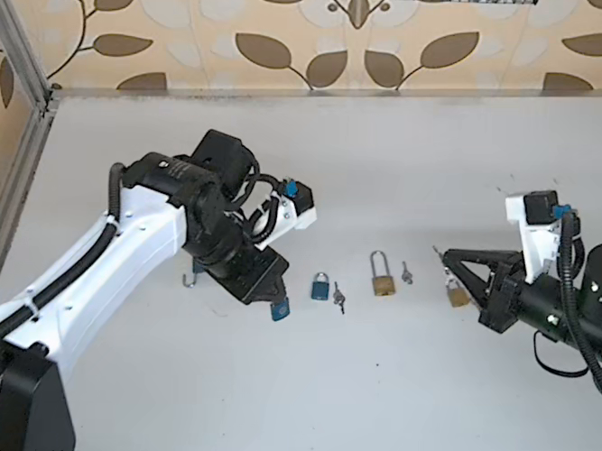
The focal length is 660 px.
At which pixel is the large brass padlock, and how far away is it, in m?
(384, 284), 0.973 m
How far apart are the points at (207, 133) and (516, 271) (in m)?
0.354
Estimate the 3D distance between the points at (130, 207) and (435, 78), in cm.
80.2
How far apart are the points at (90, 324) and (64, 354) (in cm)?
3.6
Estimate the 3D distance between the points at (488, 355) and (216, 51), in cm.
69.0
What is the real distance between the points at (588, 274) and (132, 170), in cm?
42.5
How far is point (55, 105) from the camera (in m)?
1.241
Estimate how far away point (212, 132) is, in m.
0.698
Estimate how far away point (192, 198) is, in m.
0.591
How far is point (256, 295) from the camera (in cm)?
70.9
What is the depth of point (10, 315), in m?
0.470
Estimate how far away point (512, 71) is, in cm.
123.2
